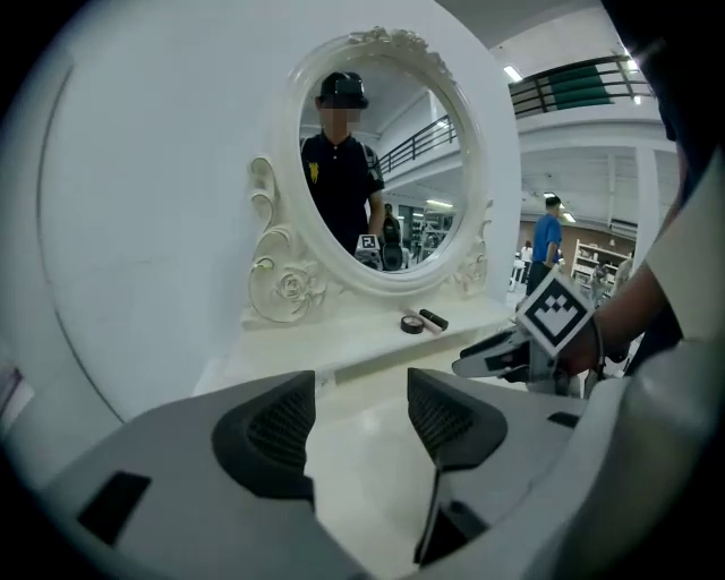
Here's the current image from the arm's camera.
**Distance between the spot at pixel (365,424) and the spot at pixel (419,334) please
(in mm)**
201mm

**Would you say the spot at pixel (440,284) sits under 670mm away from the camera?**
yep

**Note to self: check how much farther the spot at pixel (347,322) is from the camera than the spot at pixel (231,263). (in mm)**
109mm

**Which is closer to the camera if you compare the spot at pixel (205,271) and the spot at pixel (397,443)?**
the spot at pixel (397,443)

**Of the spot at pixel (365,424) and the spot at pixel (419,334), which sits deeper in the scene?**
the spot at pixel (419,334)

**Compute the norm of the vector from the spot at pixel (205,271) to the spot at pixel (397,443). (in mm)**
463mm

